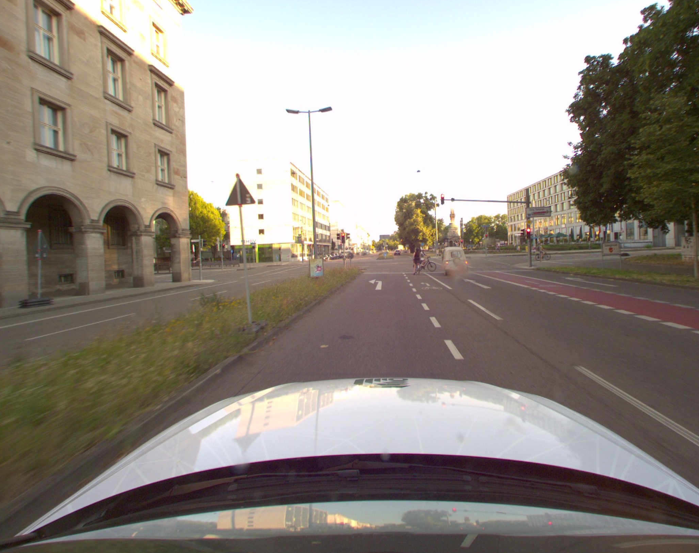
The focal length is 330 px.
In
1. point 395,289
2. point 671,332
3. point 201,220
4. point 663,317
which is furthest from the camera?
point 201,220

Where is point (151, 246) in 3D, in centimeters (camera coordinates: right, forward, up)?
(-1223, 2182, 190)

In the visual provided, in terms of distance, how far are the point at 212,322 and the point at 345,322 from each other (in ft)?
8.54

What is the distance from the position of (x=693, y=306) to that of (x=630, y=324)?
11.1 ft

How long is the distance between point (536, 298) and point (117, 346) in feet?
33.1

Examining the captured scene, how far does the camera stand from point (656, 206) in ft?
38.9

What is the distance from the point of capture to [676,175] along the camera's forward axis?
1195 centimetres

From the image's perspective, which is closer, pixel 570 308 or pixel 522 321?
pixel 522 321

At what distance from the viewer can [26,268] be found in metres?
14.8

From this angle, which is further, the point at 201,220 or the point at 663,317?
the point at 201,220

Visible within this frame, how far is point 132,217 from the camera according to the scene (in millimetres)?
20612

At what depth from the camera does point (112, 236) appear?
23601 millimetres

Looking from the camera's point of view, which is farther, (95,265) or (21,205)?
(95,265)

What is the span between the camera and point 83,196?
1723 cm

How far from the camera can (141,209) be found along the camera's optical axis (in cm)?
2099

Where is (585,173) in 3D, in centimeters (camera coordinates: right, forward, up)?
(1455, 1873, 619)

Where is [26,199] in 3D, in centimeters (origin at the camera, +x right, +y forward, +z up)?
(-1319, 1463, 317)

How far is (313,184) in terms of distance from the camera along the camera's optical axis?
16569mm

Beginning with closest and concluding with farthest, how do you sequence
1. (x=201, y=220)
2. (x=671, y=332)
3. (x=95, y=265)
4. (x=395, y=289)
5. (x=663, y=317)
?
(x=671, y=332) < (x=663, y=317) < (x=395, y=289) < (x=95, y=265) < (x=201, y=220)

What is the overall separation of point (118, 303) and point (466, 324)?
1436 centimetres

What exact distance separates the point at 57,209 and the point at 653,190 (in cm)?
2915

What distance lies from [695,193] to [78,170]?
26.6m

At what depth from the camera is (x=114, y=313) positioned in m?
11.7
